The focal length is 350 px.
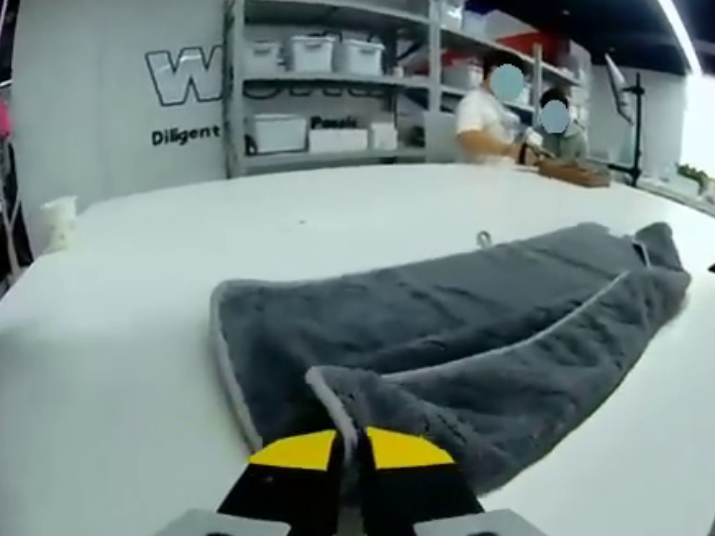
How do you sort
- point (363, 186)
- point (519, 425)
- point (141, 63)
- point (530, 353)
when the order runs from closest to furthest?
point (519, 425), point (530, 353), point (363, 186), point (141, 63)

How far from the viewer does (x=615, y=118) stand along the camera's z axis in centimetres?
380.1

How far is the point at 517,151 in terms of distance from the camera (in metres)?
1.478

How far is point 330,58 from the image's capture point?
1.986 metres

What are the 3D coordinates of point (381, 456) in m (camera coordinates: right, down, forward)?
(0.007, 0.054, 0.090)

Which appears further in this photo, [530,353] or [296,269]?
[296,269]

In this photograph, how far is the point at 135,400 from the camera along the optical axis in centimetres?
18.4

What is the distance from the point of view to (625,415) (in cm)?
16.6

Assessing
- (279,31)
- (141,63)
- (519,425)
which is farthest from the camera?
(279,31)

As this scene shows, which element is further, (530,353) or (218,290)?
(218,290)

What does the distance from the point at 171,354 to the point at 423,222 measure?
43.3 centimetres

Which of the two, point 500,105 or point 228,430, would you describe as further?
point 500,105

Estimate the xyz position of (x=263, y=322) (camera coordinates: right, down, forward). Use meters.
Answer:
(-0.071, 0.041, 0.255)

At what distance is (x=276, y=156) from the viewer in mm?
2193

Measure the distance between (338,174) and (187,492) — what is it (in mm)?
981

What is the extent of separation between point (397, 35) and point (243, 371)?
11.255 feet

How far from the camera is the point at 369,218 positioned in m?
0.564

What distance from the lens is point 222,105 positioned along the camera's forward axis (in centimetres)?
229.8

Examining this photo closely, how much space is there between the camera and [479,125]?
1.527 meters

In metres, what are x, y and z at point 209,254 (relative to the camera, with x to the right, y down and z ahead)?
(-0.190, -0.018, 0.419)

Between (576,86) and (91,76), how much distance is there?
5.415 metres

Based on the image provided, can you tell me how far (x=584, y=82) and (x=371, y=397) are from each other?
5.708 m

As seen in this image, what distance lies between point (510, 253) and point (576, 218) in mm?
377
